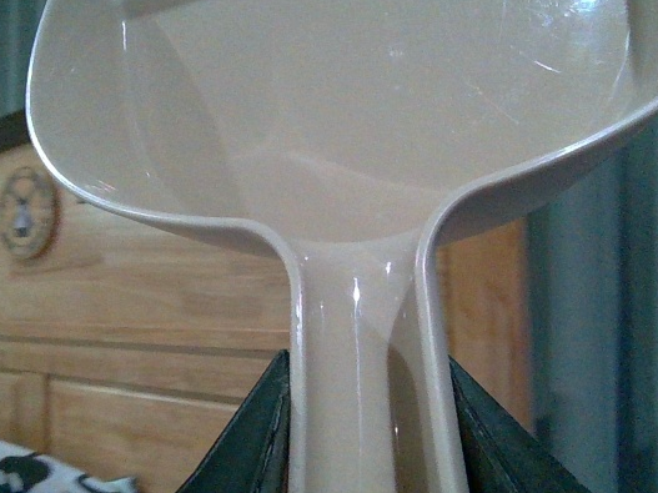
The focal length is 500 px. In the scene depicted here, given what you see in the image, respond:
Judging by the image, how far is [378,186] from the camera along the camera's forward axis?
0.181 m

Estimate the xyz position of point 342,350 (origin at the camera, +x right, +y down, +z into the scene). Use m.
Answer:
(0.003, 0.019, 0.092)

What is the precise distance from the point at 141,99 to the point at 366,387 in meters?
0.185

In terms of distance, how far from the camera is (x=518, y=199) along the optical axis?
111 millimetres

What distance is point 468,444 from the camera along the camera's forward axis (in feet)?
0.251

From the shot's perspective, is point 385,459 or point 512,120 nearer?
point 385,459

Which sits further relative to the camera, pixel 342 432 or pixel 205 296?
pixel 205 296

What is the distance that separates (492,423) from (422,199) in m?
0.108

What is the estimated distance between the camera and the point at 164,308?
1.921 feet

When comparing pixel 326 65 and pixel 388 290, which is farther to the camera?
pixel 326 65

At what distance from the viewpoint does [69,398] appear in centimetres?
64.8

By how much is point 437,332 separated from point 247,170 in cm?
13.4

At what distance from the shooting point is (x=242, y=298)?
535 millimetres

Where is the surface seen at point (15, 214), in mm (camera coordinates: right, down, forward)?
(-482, -50, 754)

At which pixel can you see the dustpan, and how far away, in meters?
(345, 106), 0.196 meters

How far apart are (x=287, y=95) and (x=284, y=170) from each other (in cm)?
3.4

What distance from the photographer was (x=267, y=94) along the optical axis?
0.209 m

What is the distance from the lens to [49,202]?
715mm
